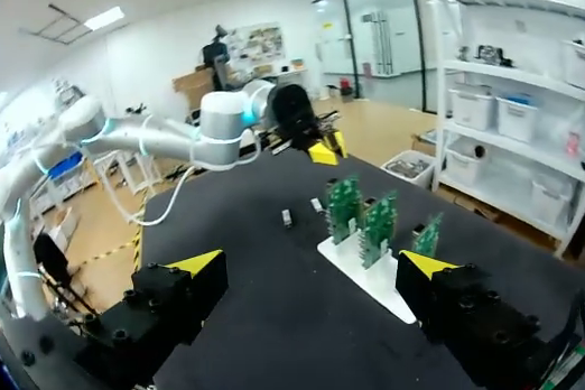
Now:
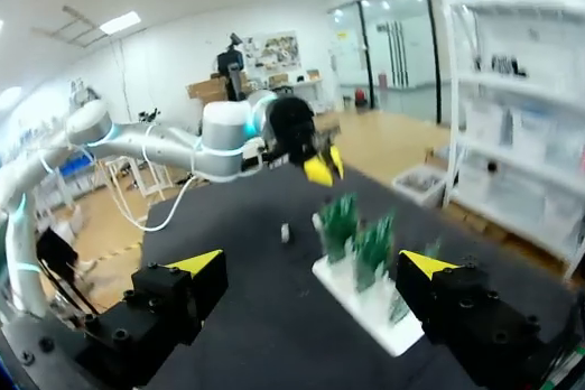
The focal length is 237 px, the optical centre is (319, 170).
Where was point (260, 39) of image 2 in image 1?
[244, 31]
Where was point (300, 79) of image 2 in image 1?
[285, 69]
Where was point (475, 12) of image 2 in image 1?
[461, 3]
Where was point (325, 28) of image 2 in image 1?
[310, 19]
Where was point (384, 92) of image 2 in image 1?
[369, 80]
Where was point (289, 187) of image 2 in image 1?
[287, 173]
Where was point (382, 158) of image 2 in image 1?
[369, 146]
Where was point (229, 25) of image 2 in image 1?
[212, 18]
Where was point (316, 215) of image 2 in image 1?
[315, 199]
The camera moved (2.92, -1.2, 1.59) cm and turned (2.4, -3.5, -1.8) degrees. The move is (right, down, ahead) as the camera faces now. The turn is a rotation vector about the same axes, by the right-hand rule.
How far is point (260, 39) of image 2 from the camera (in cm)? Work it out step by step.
Same point in image 1: (244, 31)
Lens distortion: too large to triangulate
Depth ~ 375.7 cm
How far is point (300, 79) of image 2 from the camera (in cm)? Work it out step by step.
Same point in image 1: (285, 69)
Lens distortion: too large to triangulate
Depth ~ 438.3 cm
